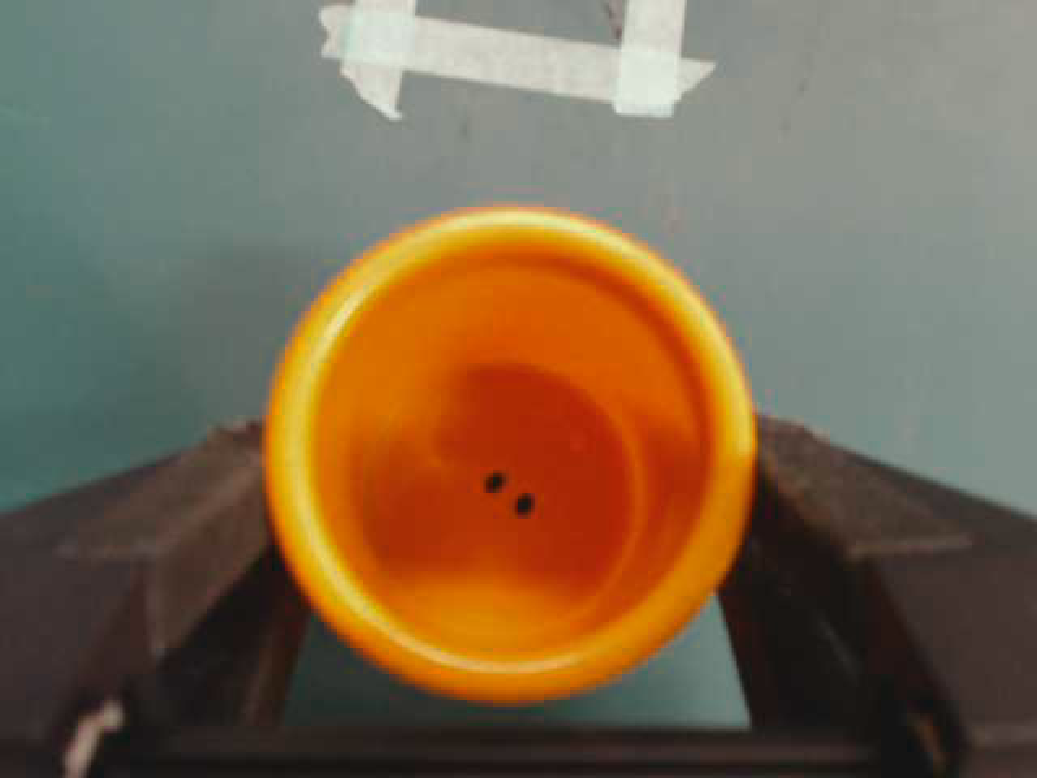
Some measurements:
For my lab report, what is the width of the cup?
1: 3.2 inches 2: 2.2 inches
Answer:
2
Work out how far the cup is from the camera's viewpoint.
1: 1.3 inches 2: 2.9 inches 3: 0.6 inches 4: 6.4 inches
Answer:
4
